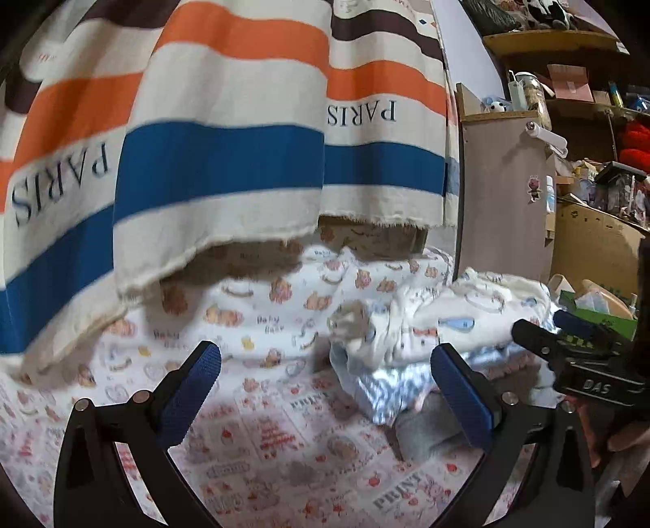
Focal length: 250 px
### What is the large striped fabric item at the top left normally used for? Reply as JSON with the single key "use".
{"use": "covering someone to keep them warm"}

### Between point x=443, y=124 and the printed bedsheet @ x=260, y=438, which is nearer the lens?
printed bedsheet @ x=260, y=438

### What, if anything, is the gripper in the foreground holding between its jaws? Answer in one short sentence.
The foreground gripper's jaws are open and hold nothing.

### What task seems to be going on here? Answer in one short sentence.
Someone seems to be handling or tidying bedding and fabric items on a bed.

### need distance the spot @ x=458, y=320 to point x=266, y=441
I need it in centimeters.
22.4

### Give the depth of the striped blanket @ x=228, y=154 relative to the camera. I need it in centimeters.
18.6

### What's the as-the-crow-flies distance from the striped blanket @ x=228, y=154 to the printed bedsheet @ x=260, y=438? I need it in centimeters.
27.9

